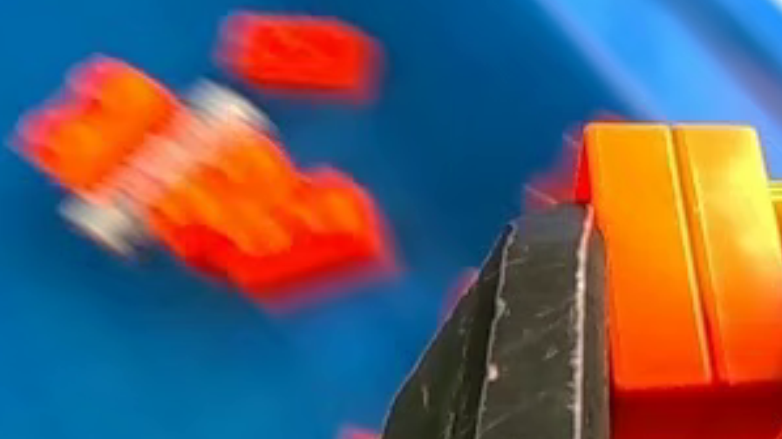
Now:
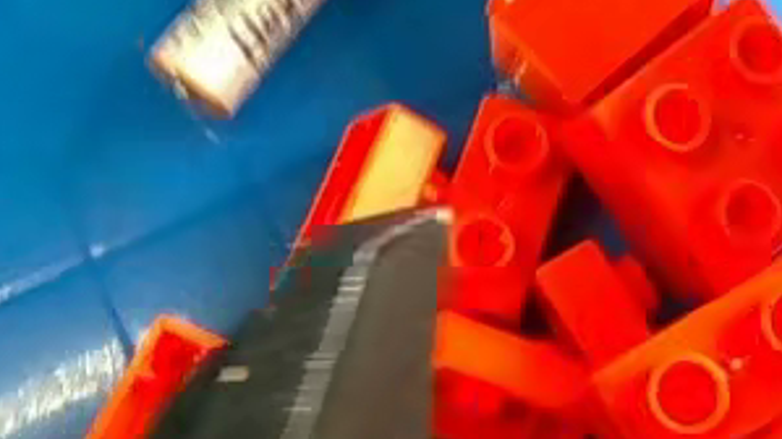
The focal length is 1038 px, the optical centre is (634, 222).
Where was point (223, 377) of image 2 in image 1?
on the gripper
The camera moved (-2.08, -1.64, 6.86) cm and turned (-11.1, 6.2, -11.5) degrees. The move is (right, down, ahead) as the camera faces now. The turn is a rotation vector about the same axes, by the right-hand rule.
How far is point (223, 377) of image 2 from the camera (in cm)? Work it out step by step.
In image 1: it moves with the camera, so can't triangulate
Depth ~ 6.8 cm
